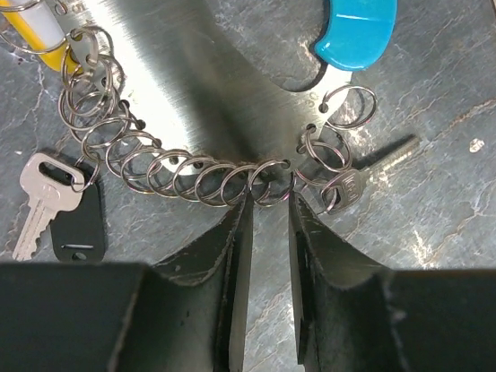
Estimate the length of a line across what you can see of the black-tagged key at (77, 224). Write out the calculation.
Actual span: about 2.2 cm
Opposite edges: (50, 228), (103, 221)
Apparent span = sqrt((103 - 50)^2 + (228 - 221)^2) = 53 px
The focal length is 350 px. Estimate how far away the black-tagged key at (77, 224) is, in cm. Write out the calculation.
Depth = focal length * actual span / apparent span = 350 * 2.2 / 53 = 14.5 cm
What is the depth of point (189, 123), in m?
0.143
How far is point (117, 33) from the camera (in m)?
0.130
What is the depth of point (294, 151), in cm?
15.1
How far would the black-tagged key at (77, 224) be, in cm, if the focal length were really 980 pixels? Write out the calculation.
Depth = focal length * actual span / apparent span = 980 * 2.2 / 53 = 40.7 cm
